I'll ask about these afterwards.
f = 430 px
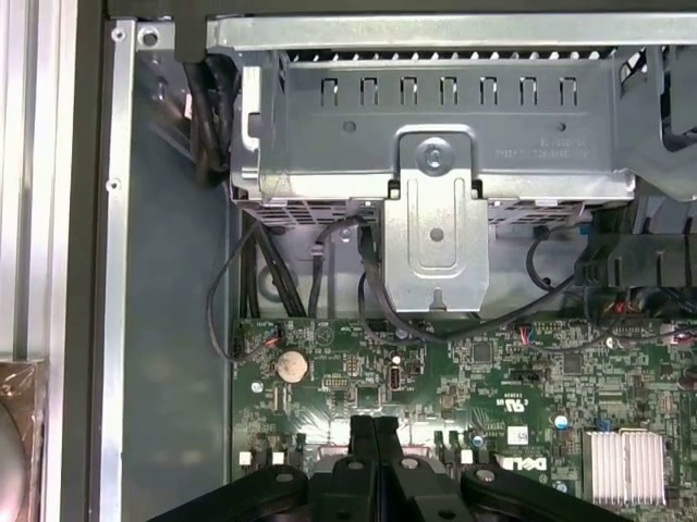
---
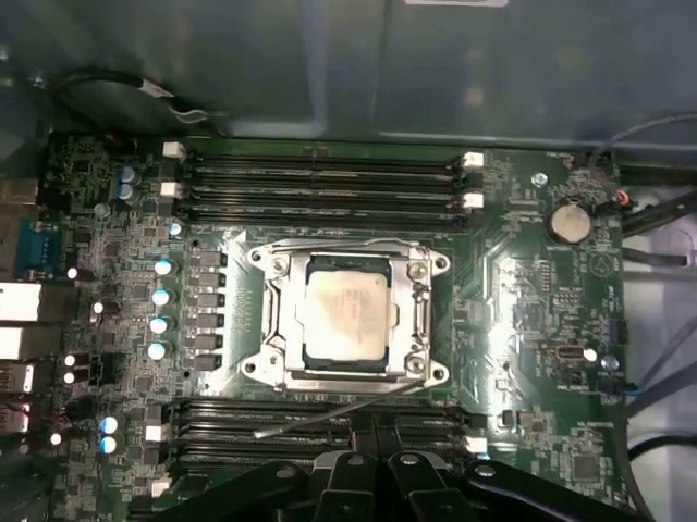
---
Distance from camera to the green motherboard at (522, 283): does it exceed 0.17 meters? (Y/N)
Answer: Y
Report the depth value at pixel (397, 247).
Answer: 0.220 meters
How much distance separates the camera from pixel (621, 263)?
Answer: 0.223 meters
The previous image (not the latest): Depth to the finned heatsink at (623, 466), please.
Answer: 0.265 meters
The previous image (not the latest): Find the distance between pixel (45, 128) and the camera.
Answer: 0.323 meters
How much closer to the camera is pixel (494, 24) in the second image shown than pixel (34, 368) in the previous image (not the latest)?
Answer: 0.165 meters
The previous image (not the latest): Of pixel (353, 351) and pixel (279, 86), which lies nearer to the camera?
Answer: pixel (279, 86)
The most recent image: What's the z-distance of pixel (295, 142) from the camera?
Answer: 0.227 meters
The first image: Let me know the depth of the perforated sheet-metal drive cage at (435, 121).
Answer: 0.204 meters
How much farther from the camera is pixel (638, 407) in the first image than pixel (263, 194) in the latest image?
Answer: 0.052 meters
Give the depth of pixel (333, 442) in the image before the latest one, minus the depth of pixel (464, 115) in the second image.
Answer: 0.077 meters
